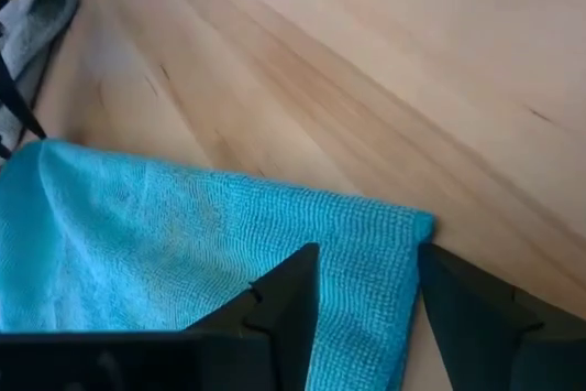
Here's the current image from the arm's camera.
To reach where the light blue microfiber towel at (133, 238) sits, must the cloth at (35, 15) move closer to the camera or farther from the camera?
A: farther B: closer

B

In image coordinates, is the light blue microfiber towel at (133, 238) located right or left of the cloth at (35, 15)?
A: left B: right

B

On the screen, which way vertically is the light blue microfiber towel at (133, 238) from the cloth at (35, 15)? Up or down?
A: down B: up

A

